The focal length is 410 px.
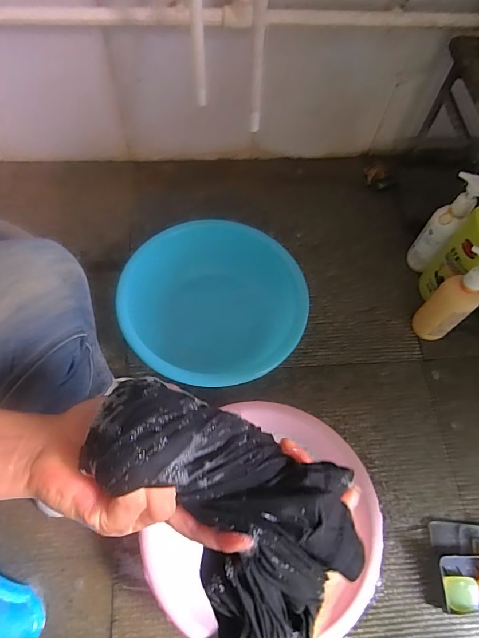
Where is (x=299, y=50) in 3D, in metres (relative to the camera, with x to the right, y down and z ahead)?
(0.114, -0.506, 0.811)

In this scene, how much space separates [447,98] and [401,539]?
34.01 inches

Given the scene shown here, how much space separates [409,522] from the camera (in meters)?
0.68

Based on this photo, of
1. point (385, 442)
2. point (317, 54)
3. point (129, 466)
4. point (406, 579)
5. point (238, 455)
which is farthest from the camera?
point (317, 54)

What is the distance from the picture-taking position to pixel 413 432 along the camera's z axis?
754 millimetres

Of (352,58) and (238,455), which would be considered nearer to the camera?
(238,455)

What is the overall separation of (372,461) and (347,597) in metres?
0.25

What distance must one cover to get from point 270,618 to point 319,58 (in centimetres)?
91.6

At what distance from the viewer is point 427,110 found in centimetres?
94.3

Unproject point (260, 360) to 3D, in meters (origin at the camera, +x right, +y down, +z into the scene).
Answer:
(0.039, 0.076, 0.735)

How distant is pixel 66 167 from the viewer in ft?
3.40

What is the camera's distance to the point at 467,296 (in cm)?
72.7

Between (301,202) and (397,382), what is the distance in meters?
0.48

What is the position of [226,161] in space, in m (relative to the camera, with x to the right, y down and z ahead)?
(-0.034, -0.395, 1.058)

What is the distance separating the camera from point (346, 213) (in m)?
0.99

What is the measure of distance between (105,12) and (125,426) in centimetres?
79.3

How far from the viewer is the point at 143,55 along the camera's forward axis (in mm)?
806

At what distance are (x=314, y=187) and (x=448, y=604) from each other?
88.0 centimetres

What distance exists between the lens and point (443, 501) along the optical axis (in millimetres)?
697

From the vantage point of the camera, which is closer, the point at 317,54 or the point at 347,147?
the point at 317,54

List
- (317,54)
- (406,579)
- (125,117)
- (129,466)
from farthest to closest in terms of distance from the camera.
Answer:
1. (125,117)
2. (317,54)
3. (406,579)
4. (129,466)

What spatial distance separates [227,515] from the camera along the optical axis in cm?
23.7

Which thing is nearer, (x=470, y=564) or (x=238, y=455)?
(x=238, y=455)
